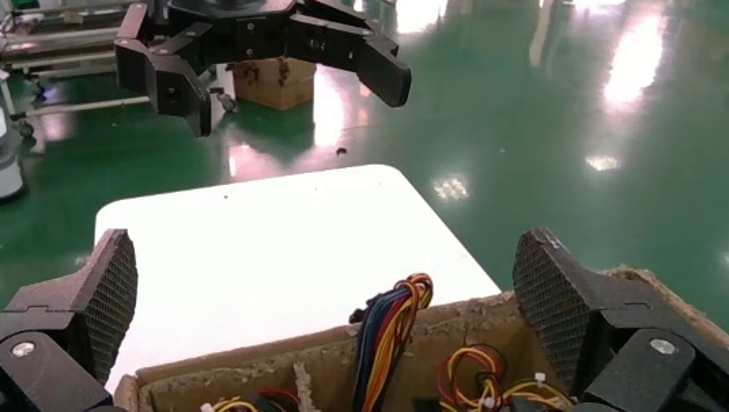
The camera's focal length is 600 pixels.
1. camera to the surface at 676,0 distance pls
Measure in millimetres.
5237 mm
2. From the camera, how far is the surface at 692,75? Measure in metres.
3.742 m
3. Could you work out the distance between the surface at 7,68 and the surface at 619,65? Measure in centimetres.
354.2 cm
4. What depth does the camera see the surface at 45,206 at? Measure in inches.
90.0 in
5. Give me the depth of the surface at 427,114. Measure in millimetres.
3177 mm
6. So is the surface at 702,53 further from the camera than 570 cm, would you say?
no
